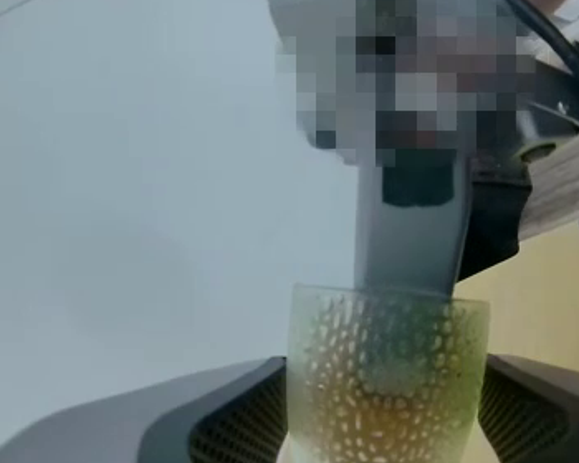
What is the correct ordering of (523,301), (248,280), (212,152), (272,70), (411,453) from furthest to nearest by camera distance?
(272,70), (212,152), (248,280), (523,301), (411,453)

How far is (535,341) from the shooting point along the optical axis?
0.152 meters

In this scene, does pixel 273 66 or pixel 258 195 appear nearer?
pixel 258 195

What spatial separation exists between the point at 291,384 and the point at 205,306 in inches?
16.51

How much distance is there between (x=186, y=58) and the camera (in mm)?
663

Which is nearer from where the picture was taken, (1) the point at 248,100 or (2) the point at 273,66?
(1) the point at 248,100

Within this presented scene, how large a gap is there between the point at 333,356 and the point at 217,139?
631mm

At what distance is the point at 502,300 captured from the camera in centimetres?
21.5

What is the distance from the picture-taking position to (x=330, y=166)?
0.748 meters

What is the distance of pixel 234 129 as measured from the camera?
0.653 meters

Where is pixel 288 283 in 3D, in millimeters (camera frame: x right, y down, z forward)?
(-4, 117, 568)

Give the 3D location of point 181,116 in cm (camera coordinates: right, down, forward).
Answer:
(-27.6, -27.2, 60.1)

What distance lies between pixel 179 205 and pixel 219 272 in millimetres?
158

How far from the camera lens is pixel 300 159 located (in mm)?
712

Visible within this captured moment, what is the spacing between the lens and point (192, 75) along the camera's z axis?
0.654 m

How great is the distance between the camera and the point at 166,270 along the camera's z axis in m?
0.480

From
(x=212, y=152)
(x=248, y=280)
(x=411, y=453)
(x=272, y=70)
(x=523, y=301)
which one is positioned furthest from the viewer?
(x=272, y=70)

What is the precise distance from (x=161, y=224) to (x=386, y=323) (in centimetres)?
51.5

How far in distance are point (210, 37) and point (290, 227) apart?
0.687m

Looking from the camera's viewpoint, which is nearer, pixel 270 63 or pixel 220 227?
pixel 220 227

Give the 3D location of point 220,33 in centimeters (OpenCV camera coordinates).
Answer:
(-27.8, -65.4, 75.6)

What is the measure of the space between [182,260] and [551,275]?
586mm

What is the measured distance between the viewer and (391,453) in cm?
7.4
